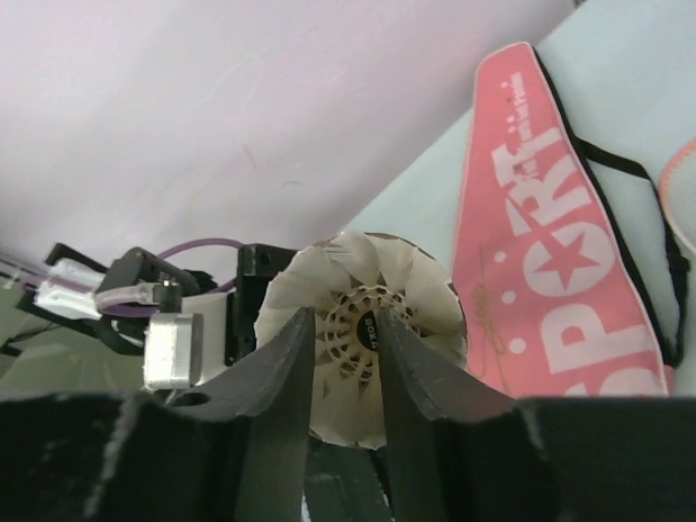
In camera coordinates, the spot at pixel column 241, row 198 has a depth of 82 cm.
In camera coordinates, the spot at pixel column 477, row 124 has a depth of 74 cm.
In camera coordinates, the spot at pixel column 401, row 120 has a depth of 83 cm.
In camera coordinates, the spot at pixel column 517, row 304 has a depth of 54 cm.
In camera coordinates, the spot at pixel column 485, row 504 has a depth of 4 cm.
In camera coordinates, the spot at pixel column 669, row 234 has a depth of 48 cm.
